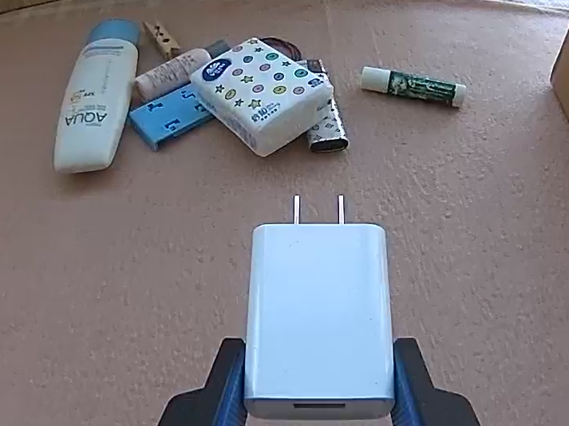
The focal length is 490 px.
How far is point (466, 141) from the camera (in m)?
0.30
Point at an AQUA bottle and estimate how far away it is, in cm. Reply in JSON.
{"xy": [96, 107], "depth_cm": 27.6}
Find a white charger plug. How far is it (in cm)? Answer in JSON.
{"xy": [316, 319], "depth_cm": 11.1}
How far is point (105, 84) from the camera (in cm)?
28.8
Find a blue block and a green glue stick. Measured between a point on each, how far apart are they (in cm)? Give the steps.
Blue block: at (169, 120), depth ≈ 29.5 cm
Green glue stick: at (411, 88), depth ≈ 31.1 cm
Gap in the image plane ≈ 15.6 cm
Depth gap = 31.1 - 29.5 = 1.6 cm
Total distance = sqrt(gap in the image plane^2 + depth gap^2) = sqrt(15.6^2 + 1.6^2) = 15.7 cm
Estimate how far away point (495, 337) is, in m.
0.22
